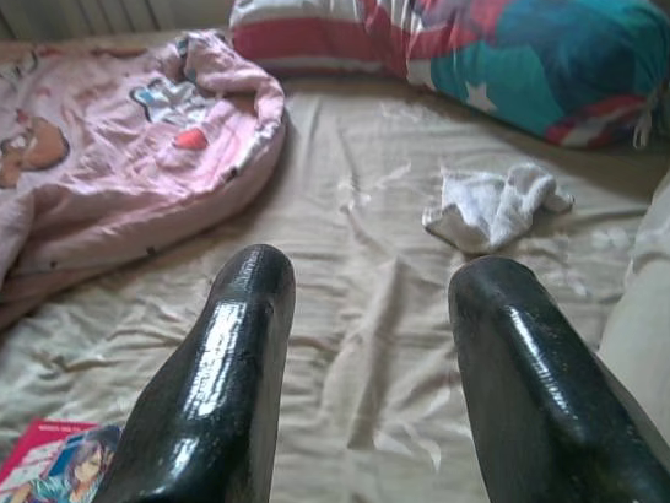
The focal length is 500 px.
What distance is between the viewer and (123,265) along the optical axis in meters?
0.684

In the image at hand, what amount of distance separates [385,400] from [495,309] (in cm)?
42.9

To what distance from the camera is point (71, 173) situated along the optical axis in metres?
0.834

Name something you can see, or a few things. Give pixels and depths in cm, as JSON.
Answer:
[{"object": "magazine", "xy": [38, 493], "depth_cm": 44.6}, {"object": "white cloth", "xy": [492, 205], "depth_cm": 66.7}]

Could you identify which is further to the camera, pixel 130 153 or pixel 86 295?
pixel 130 153

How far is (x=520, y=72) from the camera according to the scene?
713 millimetres

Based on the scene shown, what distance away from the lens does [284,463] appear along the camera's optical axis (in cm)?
45.2

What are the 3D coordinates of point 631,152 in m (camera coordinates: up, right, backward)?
(0.142, 0.427, -0.709)

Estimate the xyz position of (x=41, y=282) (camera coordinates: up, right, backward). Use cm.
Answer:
(-4.1, -38.2, -63.7)

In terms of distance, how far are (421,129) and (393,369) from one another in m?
0.480

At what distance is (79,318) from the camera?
2.034 feet

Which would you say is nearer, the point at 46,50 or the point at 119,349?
the point at 119,349

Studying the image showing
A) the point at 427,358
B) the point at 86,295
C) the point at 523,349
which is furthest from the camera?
the point at 86,295

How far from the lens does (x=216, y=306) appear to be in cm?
7.5

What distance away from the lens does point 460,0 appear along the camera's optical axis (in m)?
0.792

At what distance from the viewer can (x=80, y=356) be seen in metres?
0.576

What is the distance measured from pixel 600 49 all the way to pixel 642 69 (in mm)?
60

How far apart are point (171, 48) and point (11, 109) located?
0.362m
